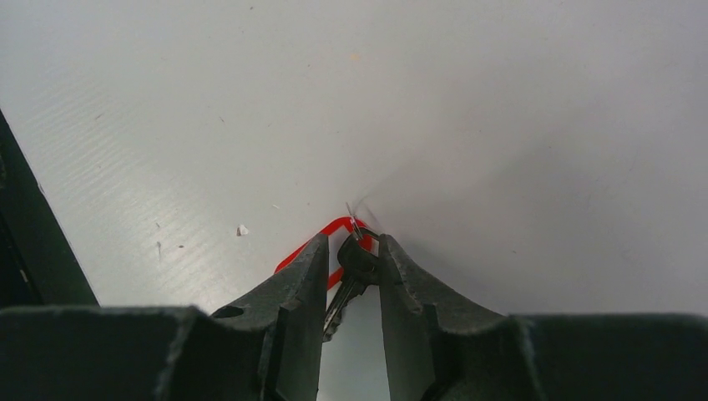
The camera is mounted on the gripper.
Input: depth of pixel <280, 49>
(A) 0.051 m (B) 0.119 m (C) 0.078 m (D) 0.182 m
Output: (D) 0.182 m
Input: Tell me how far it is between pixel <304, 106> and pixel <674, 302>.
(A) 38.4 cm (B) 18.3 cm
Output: (B) 18.3 cm
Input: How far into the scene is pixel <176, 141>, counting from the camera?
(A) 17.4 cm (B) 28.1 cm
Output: (A) 17.4 cm
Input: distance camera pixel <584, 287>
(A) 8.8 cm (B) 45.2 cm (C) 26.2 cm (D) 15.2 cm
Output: (D) 15.2 cm
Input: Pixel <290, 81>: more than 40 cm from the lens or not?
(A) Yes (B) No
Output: (B) No
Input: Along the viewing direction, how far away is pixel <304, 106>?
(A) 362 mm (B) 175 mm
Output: (B) 175 mm
